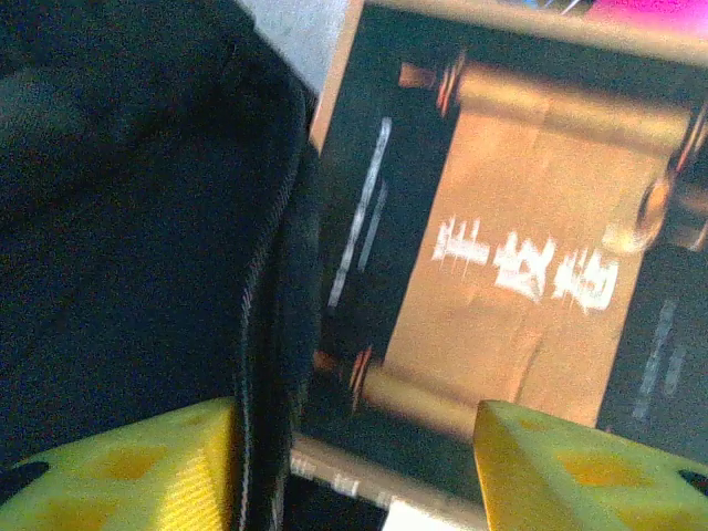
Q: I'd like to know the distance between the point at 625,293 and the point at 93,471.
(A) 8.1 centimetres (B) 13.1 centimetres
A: B
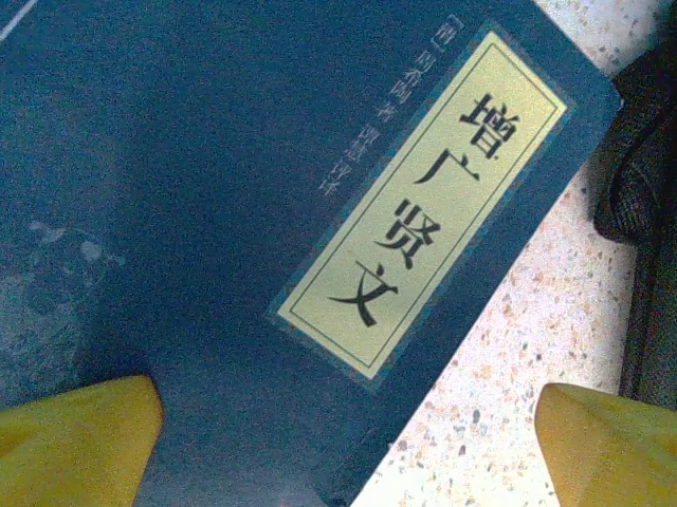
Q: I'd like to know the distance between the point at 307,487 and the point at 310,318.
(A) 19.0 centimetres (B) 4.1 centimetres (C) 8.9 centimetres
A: B
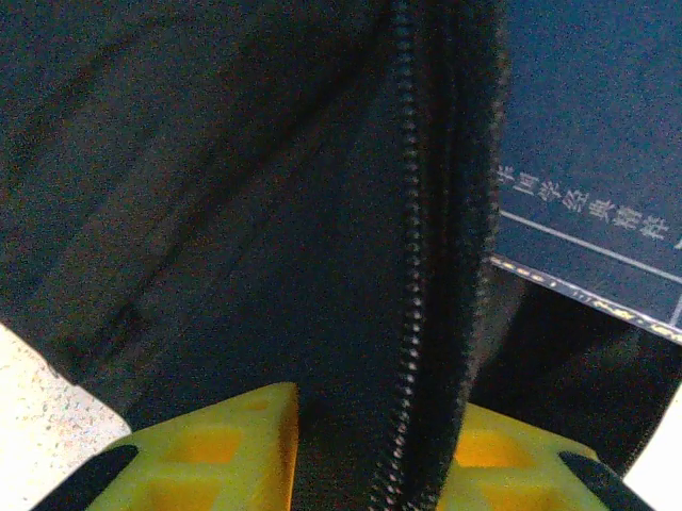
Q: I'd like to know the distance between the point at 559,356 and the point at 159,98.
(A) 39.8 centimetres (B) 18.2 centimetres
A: B
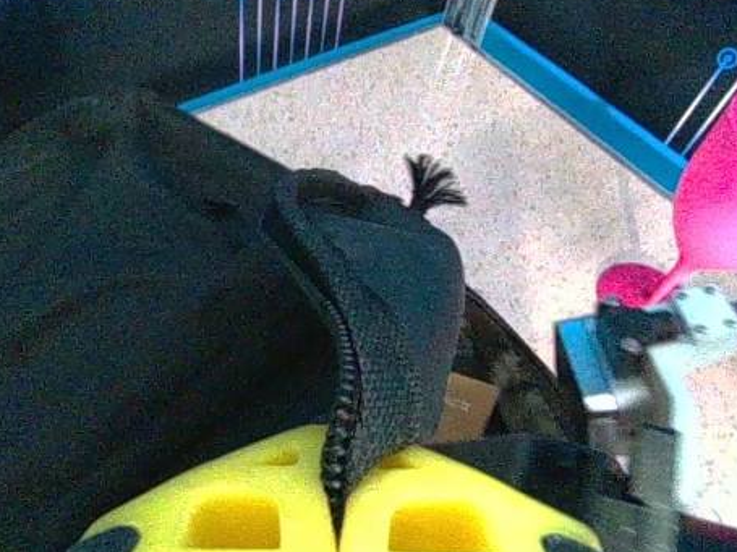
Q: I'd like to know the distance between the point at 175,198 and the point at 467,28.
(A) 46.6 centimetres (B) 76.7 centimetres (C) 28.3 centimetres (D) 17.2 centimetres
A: A
